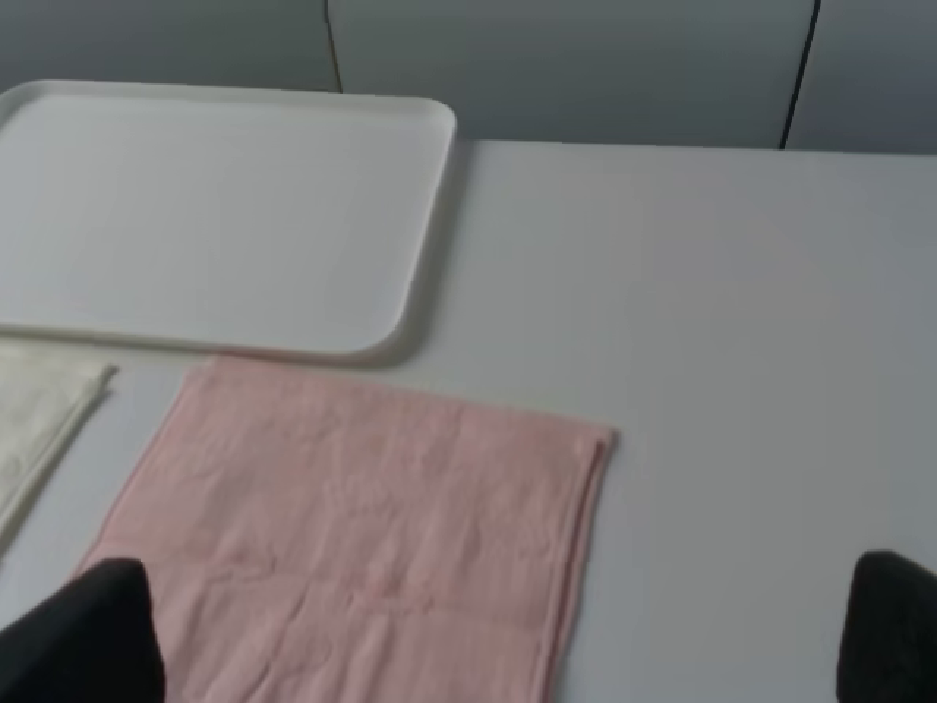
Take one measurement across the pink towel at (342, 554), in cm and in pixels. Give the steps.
Real size ≈ 24.1 cm
Endpoints: (112, 512), (575, 598)
Apparent size = sqrt((575 - 112)^2 + (598 - 512)^2) = 471 px
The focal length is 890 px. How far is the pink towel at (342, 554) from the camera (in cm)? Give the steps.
Distance from the camera = focal length * real size / apparent size = 890 * 24.1 / 471 = 45.5 cm
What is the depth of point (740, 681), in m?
0.407
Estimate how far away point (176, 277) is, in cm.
57.0
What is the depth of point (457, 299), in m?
0.553
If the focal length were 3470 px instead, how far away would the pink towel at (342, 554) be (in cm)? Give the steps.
Distance from the camera = focal length * real size / apparent size = 3470 * 24.1 / 471 = 177.6 cm
